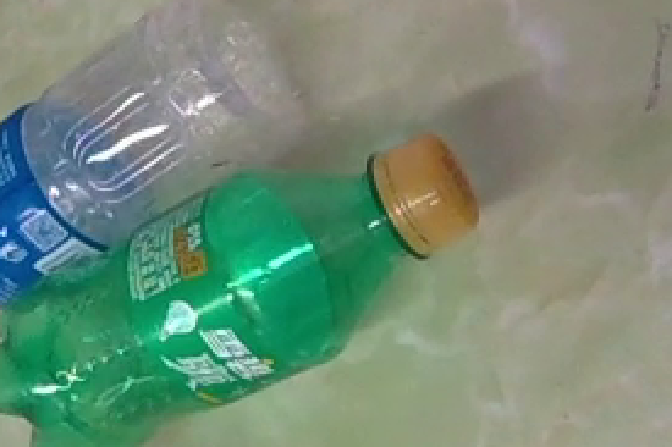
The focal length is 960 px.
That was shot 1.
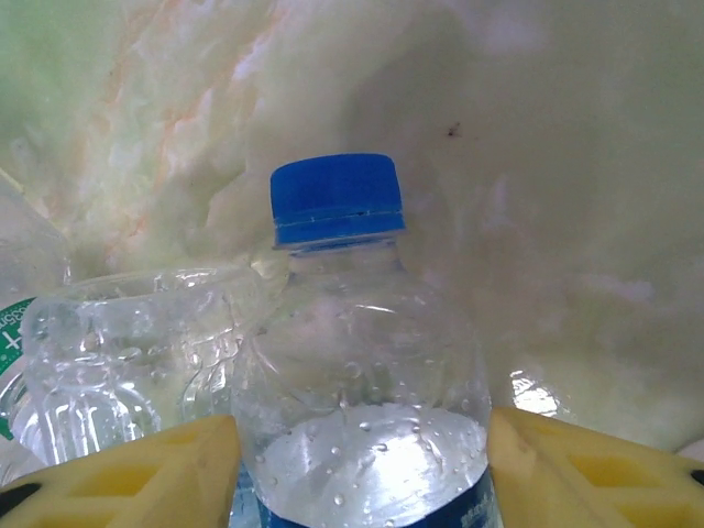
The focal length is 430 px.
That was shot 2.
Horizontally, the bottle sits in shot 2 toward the left.
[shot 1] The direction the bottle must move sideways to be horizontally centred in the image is right.
